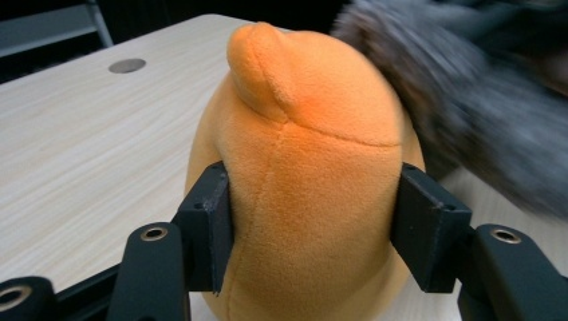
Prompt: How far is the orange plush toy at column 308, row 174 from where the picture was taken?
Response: around 0.080 m

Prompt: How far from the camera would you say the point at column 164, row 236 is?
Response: around 0.065 m

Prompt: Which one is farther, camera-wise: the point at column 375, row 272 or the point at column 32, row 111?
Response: the point at column 32, row 111

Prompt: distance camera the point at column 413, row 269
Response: around 0.081 m

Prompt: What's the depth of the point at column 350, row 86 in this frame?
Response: around 0.085 m

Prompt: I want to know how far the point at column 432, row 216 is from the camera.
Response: around 0.073 m

